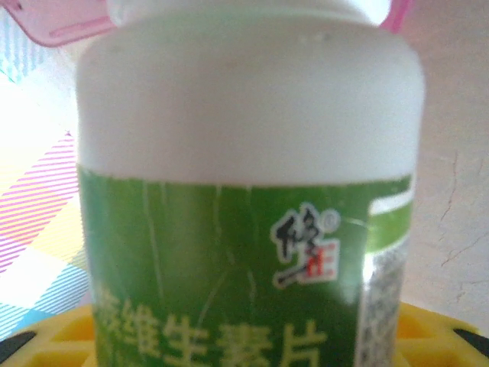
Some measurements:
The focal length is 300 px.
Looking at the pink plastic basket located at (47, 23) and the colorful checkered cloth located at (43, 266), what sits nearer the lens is the pink plastic basket.
